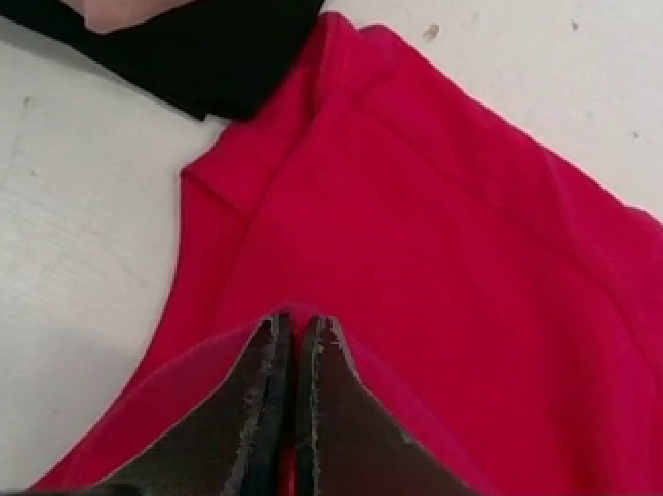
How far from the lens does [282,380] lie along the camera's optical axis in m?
0.115

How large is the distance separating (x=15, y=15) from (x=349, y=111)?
127 mm

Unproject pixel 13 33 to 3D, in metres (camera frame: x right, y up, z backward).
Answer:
(-0.120, 0.081, -0.299)

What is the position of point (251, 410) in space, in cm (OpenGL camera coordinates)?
(-1.0, -2.0, -10.1)

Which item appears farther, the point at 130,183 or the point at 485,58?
the point at 485,58

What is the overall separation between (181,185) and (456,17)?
0.142m

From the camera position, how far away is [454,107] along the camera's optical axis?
1.064 ft

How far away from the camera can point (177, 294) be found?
29.5 centimetres

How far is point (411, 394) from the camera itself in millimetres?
300

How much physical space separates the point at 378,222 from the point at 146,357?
101 mm

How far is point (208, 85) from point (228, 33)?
0.069 feet

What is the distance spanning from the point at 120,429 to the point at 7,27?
155 mm

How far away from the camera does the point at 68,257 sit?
291 mm

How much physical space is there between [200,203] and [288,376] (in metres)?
0.192

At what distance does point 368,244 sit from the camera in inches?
12.31

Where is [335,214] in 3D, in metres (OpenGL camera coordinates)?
(0.002, 0.013, -0.310)

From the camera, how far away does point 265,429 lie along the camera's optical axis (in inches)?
3.76

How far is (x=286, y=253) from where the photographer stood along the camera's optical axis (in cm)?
30.4

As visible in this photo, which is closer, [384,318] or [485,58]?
[384,318]

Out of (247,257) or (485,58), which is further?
(485,58)

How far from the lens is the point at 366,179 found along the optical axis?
314mm

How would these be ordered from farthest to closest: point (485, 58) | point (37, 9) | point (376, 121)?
point (485, 58)
point (376, 121)
point (37, 9)

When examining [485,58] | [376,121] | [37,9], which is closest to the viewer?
[37,9]
